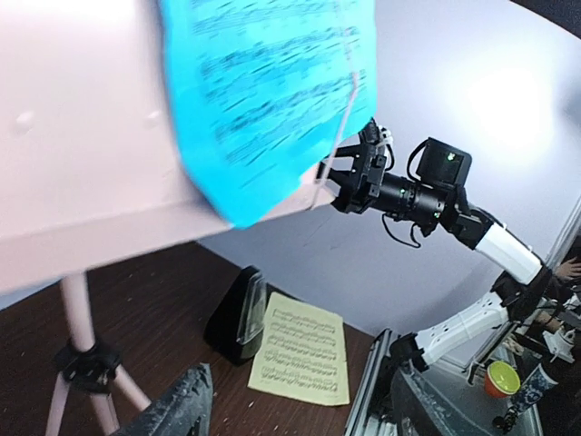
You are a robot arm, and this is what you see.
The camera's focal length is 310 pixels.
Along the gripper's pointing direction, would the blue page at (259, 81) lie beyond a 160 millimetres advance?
no
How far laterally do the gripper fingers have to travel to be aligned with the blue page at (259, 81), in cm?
2.7 centimetres left
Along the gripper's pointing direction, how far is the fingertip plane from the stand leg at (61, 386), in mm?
41 millimetres
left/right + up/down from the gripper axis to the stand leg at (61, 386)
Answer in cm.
20.4 centimetres left, then 11.2 centimetres down
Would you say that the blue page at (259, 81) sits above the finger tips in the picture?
yes
